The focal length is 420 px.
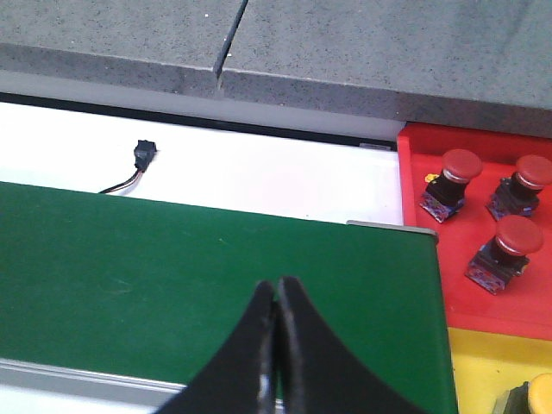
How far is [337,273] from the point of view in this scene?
339 millimetres

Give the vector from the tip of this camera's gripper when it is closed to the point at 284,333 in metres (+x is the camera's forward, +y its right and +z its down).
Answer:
(-0.030, -0.001, -0.004)

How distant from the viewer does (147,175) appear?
1.600ft

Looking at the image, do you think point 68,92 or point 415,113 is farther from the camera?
point 68,92

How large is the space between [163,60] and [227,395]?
453 millimetres

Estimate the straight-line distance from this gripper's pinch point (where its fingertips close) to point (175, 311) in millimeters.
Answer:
217

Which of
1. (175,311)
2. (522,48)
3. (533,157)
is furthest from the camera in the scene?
(522,48)

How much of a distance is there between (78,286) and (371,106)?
0.339 meters

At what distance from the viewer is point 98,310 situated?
311 millimetres

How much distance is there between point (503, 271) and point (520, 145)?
0.592ft

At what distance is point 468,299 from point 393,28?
1.102 ft

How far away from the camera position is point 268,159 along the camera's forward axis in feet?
1.677

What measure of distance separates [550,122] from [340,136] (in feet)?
0.737

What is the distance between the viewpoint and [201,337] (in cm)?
30.3

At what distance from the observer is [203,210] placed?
1.212ft

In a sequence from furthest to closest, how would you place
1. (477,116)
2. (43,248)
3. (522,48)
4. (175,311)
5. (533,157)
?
1. (522,48)
2. (477,116)
3. (533,157)
4. (43,248)
5. (175,311)

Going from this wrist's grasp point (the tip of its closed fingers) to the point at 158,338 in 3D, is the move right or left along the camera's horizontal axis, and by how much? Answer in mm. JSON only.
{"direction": "left", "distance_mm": 84}

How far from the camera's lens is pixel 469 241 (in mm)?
441

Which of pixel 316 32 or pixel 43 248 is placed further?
pixel 316 32

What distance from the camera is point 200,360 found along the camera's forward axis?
292mm

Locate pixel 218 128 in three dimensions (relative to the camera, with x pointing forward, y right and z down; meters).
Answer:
(0.542, -0.070, -0.088)

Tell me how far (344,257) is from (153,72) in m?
0.296

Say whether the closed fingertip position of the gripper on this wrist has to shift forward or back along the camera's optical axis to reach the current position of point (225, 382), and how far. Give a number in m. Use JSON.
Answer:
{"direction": "back", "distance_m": 0.048}

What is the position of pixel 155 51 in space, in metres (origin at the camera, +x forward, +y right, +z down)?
(0.476, -0.131, -0.163)

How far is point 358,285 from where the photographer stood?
1.096 feet

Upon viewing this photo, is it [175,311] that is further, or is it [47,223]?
[47,223]

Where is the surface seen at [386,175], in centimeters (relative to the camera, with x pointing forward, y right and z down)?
(50.3, 13.4, -2.6)
